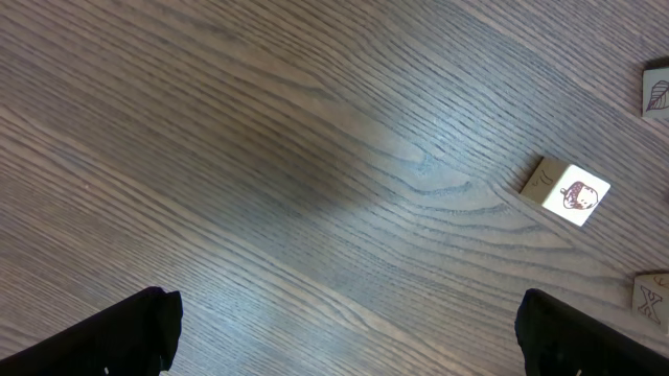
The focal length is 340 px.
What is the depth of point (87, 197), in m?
0.242
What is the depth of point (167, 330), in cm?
9.3
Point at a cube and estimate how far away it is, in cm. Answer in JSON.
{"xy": [562, 187], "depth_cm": 20.6}
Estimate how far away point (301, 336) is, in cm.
26.7
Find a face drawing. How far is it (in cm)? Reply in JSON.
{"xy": [581, 198], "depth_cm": 20.6}
